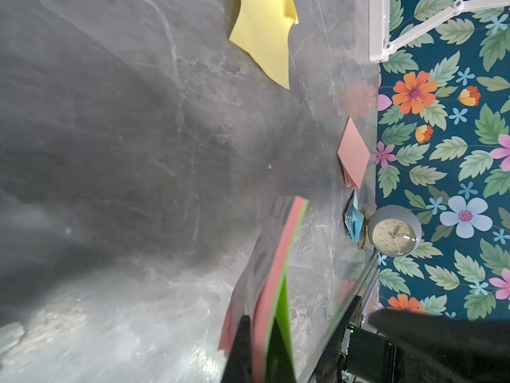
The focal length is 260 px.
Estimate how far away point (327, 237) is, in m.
0.345
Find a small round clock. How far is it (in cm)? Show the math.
Location: (393, 229)
Edges: (375, 246), (413, 214)
Apparent size = sqrt((413 - 375)^2 + (246 - 214)^2) = 50 px
Physical size: about 8.7 cm
Depth = focal length * physical size / apparent size = 260 * 8.7 / 50 = 45.2 cm
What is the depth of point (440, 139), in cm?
56.9
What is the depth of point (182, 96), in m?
0.141
